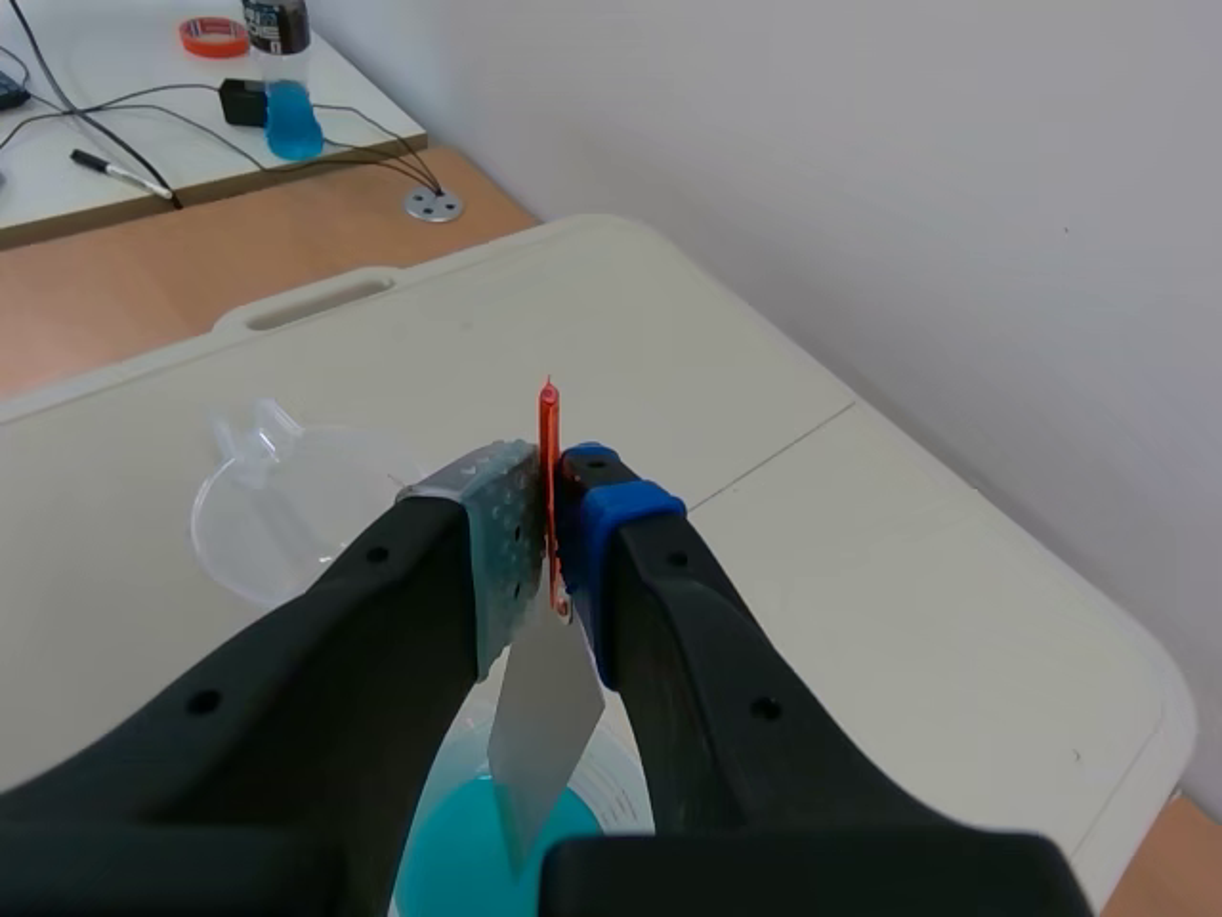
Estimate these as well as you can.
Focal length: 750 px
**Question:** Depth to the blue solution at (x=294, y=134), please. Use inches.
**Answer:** I'd say 37.3 inches.

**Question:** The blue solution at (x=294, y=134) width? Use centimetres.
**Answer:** Probably around 5.7 centimetres.

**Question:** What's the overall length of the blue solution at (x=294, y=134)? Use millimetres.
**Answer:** Roughly 90 millimetres.

